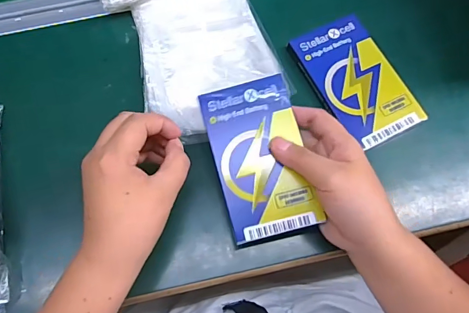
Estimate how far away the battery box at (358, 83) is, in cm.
39.6
